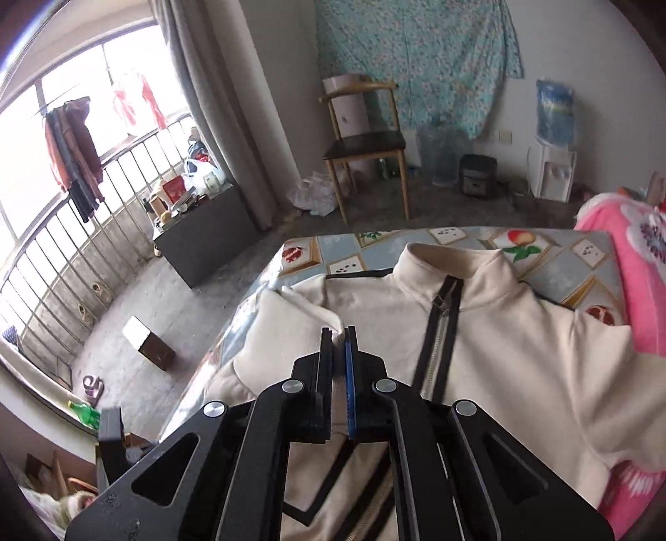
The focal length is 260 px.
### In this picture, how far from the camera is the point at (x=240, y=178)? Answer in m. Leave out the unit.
1.34

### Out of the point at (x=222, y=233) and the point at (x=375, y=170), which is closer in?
point at (x=222, y=233)

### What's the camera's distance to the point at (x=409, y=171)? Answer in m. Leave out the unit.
1.68

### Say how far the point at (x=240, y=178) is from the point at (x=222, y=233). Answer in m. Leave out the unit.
0.34

